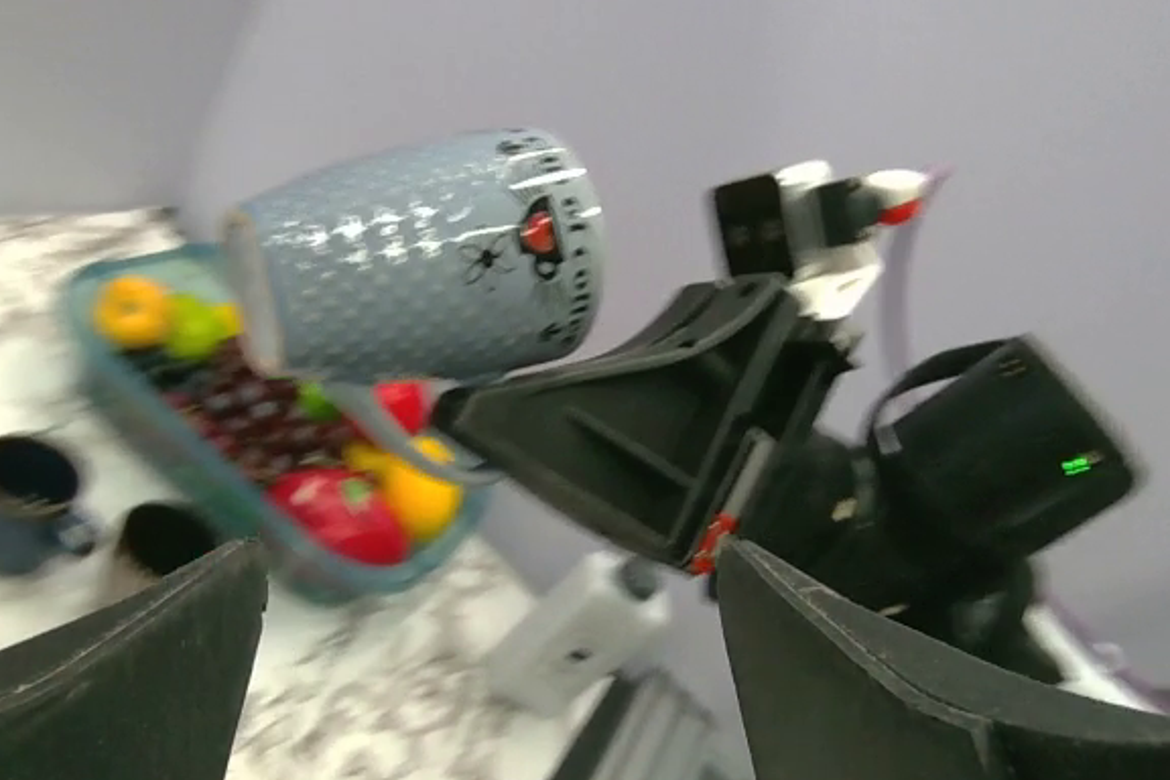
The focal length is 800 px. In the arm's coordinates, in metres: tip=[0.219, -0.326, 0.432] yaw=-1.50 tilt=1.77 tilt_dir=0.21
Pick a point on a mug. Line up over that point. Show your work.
Mug: pixel (419, 261)
Going straight down, the gripper lands: below the image
Gap right in the image: about -0.031 m
Gap up in the image: about 0.082 m
Image right, in the arm's axes = (cos(yaw), sin(yaw)) = (cos(-1.50), sin(-1.50)) = (0.071, -0.997)
Image up, in the arm's axes = (-sin(yaw), cos(yaw)) = (0.997, 0.071)
Move = gap right * image right + gap up * image up = -0.031 * (0.071, -0.997) + 0.082 * (0.997, 0.071) = (0.080, 0.037) m
New position = tip + move = (0.219, -0.326) + (0.080, 0.037) = (0.299, -0.289) m
Distance to move = sqrt(0.080^2 + 0.037^2) = 0.088 m
Lined up already (within 0.02 m)? 0.088 >= 0.02, so no
